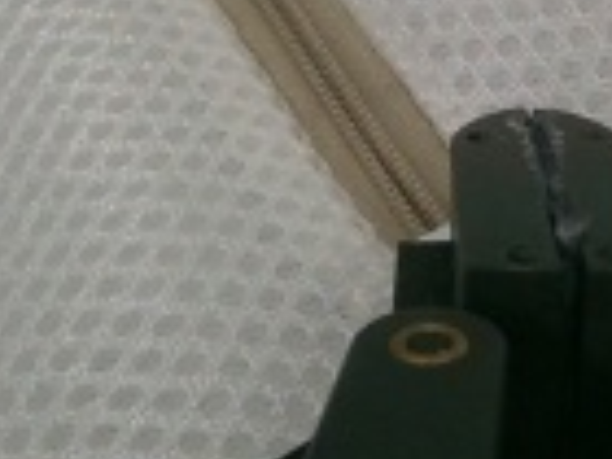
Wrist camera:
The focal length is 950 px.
Looking at this photo, what's the depth of the point at [220, 45] in metres?
approx. 0.120 m
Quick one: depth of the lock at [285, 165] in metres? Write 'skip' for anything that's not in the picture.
skip
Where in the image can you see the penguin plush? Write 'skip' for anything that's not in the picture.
skip
please estimate depth for the point at [605, 360]
Measure in metres.
approx. 0.073 m
Can you tell me which is farther away, the point at [330, 316] or the zipper tape at [273, 15]? Write 'skip' for anything that's not in the picture.
the zipper tape at [273, 15]
